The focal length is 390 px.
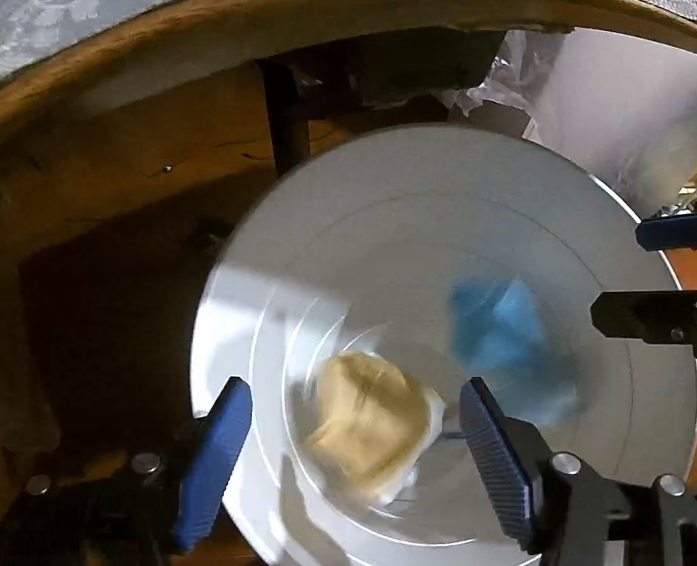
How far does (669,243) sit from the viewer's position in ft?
0.523

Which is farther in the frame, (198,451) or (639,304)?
(639,304)

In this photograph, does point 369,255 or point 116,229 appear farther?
point 116,229

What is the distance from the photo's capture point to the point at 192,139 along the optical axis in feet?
3.559

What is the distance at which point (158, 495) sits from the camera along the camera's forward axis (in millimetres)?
62

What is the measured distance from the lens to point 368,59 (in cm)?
15.2

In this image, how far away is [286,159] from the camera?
23.88 inches

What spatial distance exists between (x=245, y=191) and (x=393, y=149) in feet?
2.850

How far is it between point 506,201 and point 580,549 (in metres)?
0.236

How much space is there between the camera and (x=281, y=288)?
0.701 ft

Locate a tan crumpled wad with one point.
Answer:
[367, 425]

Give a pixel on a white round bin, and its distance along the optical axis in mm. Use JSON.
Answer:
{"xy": [581, 233], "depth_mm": 231}

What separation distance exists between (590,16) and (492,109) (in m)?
0.818

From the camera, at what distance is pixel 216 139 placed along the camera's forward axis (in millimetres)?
1087

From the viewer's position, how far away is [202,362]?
0.155 m

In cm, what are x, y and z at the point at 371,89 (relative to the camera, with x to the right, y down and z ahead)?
(1.0, -9.2, 17.0)

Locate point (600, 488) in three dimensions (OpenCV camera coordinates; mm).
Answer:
(51, 42, 60)

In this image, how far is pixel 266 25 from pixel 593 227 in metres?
0.242

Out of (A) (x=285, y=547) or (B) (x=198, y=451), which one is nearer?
(B) (x=198, y=451)
